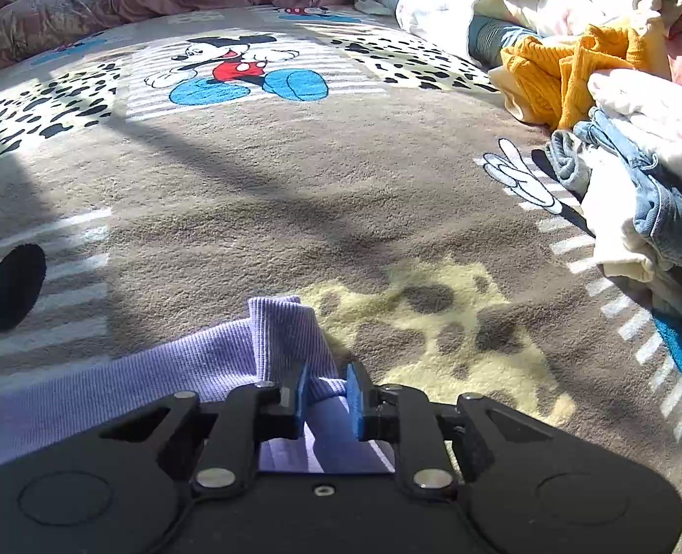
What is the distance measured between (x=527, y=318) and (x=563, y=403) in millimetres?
58

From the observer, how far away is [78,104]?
33.5cm

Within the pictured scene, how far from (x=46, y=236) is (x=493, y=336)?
293 mm

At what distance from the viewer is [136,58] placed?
17.80 inches

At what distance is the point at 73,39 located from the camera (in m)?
0.613

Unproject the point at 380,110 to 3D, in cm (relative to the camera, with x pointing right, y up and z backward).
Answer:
(4.4, 17.9, -36.5)

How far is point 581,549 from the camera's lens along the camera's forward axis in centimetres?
3.5

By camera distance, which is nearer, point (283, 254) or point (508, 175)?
point (283, 254)

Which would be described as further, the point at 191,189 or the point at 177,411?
the point at 191,189

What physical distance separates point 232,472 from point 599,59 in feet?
1.317

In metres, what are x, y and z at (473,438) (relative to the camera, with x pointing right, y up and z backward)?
(0.031, -0.037, -0.074)

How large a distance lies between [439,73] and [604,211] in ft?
1.190

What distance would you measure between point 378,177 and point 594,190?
0.222m

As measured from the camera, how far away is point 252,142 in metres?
0.284

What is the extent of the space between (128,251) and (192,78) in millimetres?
312

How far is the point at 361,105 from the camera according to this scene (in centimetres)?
36.6

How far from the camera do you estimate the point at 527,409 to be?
16.6cm

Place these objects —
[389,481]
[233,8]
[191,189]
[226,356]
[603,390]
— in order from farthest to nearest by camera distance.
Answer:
[233,8]
[191,189]
[603,390]
[226,356]
[389,481]

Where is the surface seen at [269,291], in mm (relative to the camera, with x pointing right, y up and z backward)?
(-37, -8, -188)

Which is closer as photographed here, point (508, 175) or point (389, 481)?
point (389, 481)

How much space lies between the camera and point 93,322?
15.7 cm

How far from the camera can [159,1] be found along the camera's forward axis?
69.8cm

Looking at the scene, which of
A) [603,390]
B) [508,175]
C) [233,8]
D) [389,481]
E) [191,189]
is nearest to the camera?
[389,481]
